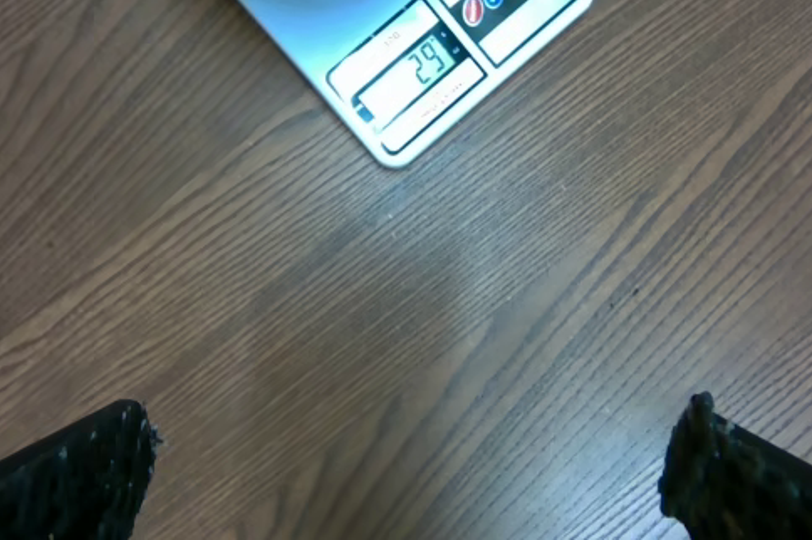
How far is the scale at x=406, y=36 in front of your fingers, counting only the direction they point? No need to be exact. 23 cm.
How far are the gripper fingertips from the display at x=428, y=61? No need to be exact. 23 cm.
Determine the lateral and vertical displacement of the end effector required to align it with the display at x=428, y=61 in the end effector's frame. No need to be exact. 1 cm right / 3 cm up.
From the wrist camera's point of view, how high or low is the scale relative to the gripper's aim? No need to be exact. 4 cm up.
